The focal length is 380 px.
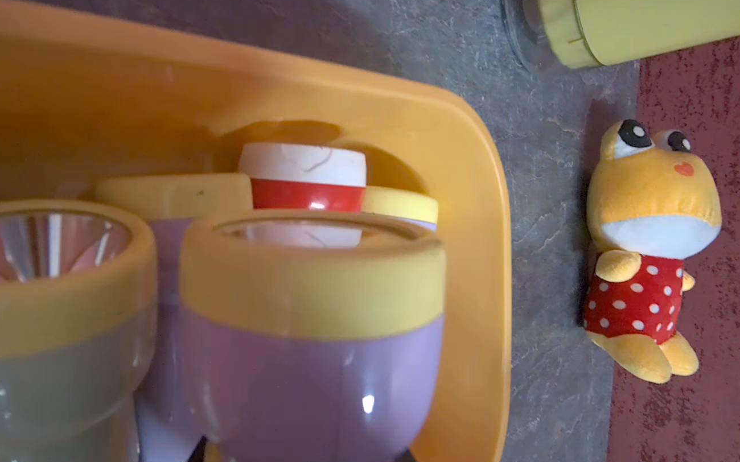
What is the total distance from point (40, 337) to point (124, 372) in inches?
0.76

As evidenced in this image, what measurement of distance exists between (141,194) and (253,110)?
3.9cm

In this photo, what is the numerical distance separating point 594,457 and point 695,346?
171mm

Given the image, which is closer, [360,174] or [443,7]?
[360,174]

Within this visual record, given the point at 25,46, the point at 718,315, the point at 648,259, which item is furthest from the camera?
the point at 718,315

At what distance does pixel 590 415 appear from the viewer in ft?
1.522

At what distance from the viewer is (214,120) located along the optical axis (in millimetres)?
107

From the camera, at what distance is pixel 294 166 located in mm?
121

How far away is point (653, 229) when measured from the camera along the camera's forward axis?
0.369 m

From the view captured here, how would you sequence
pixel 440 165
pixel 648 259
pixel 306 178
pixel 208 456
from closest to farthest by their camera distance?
pixel 208 456 → pixel 306 178 → pixel 440 165 → pixel 648 259

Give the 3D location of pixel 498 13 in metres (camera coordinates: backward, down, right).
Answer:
(-0.295, -0.144, 0.087)

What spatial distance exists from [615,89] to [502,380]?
0.405 m

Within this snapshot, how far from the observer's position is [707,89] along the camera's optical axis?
0.536m

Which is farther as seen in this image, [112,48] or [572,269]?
[572,269]

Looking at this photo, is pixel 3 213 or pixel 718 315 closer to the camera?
pixel 3 213

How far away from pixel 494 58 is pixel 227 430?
0.978 ft

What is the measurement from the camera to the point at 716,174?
0.523 m

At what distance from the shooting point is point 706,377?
1.680ft

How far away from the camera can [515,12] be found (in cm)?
29.3

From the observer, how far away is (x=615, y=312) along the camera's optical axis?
0.388m

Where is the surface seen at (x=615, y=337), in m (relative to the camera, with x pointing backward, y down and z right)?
(-0.385, 0.088, 0.209)

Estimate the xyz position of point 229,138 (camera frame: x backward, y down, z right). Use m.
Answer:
(-0.125, -0.030, -0.049)

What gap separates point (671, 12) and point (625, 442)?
0.497m
